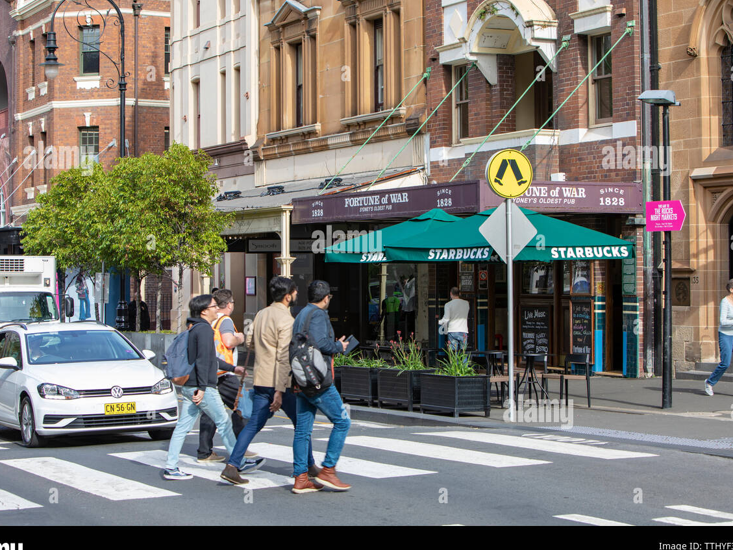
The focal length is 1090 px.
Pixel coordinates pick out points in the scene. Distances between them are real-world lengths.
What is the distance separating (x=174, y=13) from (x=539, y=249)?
23543 mm

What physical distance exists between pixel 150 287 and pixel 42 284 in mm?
16963

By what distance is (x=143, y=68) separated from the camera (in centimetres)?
4346

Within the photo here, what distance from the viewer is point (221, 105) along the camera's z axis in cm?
3376

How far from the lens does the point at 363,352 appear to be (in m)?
18.1

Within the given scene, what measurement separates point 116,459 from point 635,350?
1126 cm

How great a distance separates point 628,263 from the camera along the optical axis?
20.1 meters

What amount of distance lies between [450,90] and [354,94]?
368cm

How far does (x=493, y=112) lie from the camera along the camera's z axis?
23.4 meters

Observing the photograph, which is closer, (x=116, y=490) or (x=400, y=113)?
(x=116, y=490)

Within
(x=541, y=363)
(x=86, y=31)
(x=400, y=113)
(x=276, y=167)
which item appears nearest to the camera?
(x=541, y=363)

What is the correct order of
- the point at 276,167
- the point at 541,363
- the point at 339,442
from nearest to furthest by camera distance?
the point at 339,442
the point at 541,363
the point at 276,167

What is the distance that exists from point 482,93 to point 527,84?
98cm

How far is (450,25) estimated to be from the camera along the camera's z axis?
2417cm

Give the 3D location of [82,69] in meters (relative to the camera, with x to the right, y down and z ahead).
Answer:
(-11.48, -8.33, 43.82)

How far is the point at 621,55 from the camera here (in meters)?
20.3

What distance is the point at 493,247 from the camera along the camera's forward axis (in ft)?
49.2

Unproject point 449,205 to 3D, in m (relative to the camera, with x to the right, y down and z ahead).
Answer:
(1.48, -1.23, 19.37)

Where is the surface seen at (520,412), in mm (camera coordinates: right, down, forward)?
(2140, 1906, 15185)

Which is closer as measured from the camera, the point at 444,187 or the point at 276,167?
the point at 444,187

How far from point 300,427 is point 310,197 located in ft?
46.4

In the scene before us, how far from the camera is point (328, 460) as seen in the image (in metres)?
9.42

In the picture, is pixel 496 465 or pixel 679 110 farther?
pixel 679 110
